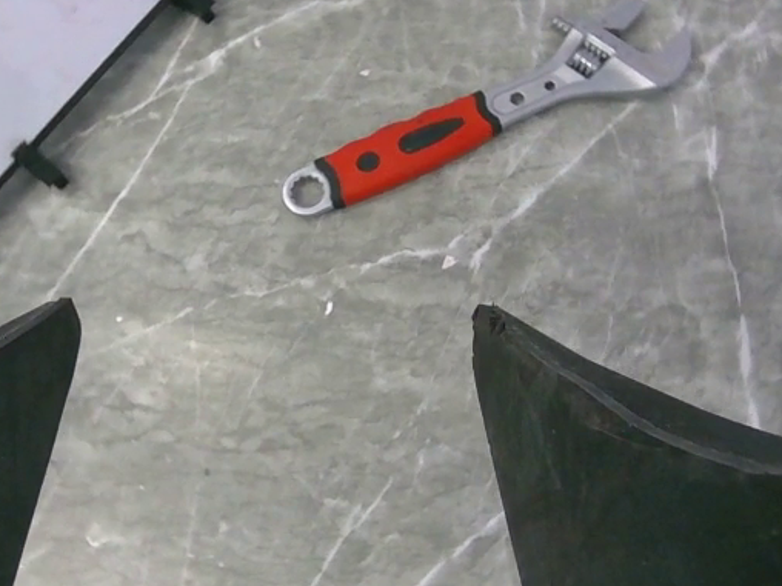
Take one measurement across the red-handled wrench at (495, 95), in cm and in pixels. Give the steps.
Actual size ≈ 20.9 cm
Edge pixels: (296, 170), (629, 46)
Size in pixels = √((629 - 296)² + (170 - 46)²) = 355 px
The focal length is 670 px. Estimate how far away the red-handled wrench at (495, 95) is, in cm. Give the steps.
Depth = focal length × actual size / size in pixels = 670 × 20.9 / 355 = 39.4 cm
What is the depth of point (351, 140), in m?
0.418
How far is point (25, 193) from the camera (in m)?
0.447
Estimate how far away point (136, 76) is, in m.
0.458
